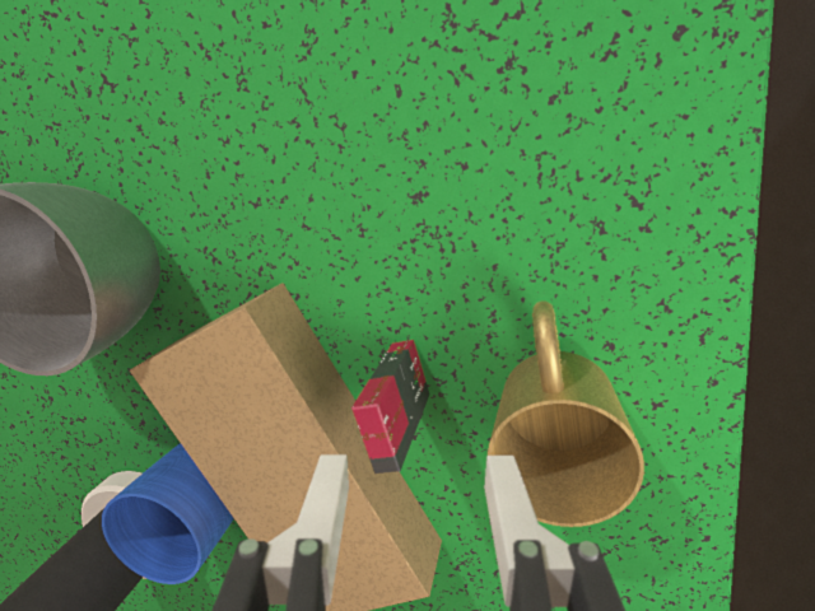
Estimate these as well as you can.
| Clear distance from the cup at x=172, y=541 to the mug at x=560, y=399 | 18.5 cm |
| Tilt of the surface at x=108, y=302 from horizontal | 89° |
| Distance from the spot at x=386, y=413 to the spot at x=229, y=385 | 10.2 cm |
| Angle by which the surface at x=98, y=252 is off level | 89° |
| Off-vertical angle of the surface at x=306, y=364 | 0° |
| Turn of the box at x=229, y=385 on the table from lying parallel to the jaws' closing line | 60° |
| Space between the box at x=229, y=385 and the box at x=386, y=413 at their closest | 3.4 cm |
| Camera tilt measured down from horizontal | 66° |
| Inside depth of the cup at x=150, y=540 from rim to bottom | 5.8 cm |
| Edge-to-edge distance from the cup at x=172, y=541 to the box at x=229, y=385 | 1.0 cm |
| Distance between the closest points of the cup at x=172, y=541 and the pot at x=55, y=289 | 8.2 cm |
